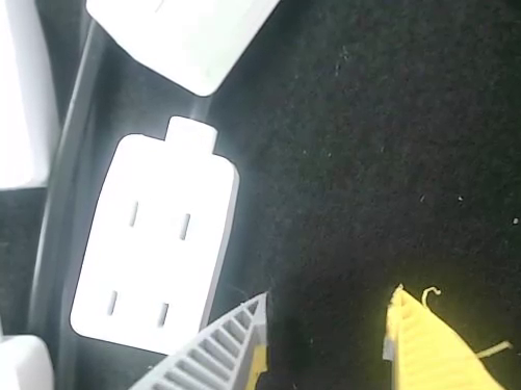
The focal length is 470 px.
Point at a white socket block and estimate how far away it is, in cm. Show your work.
Pixel: (161, 226)
Edges: (132, 345), (187, 120)
Size in pixels = sqrt((187 - 132)^2 + (345 - 120)^2) = 232 px
Actual size: about 5.4 cm
Distance = focal length * actual size / size in pixels = 470 * 5.4 / 232 = 10.9 cm
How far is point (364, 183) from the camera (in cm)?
13.4
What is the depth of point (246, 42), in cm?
10.8
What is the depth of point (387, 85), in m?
0.133
